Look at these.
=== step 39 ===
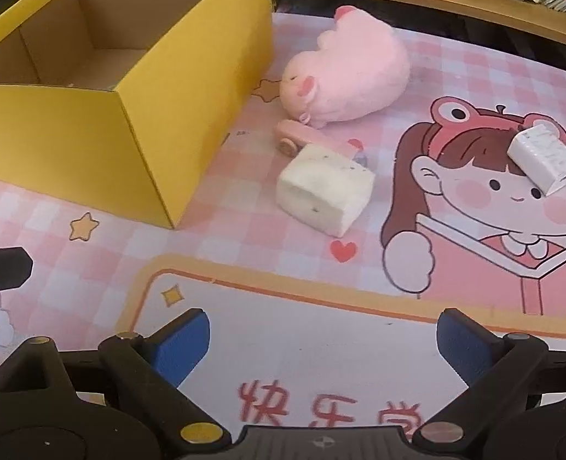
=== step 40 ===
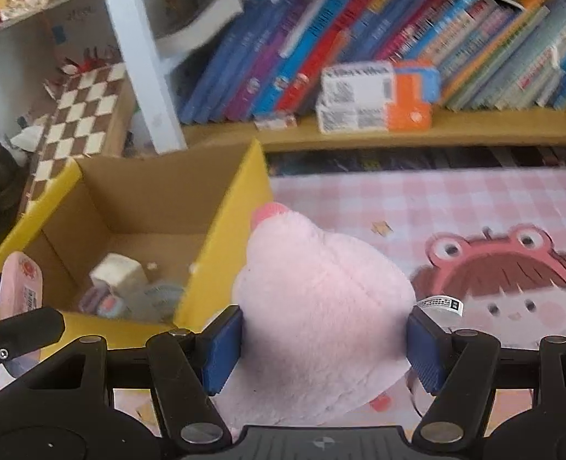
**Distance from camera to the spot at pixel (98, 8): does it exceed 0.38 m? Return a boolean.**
true

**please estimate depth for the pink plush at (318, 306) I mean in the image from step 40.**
I'd estimate 0.117 m.

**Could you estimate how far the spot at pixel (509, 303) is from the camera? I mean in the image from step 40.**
It's roughly 0.327 m from the lens.

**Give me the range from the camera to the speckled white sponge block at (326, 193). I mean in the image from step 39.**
It's roughly 0.249 m from the lens.

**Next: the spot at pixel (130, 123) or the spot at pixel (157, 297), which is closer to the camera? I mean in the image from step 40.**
The spot at pixel (157, 297) is in front.

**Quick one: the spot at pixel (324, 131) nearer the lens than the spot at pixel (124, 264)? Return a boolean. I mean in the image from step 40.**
false

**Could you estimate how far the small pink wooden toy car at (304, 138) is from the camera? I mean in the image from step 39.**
0.287 m or so.

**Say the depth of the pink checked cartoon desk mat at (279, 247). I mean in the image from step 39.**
Roughly 0.265 m from the viewpoint.

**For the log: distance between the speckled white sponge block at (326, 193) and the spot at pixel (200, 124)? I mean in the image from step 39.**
approx 0.102 m

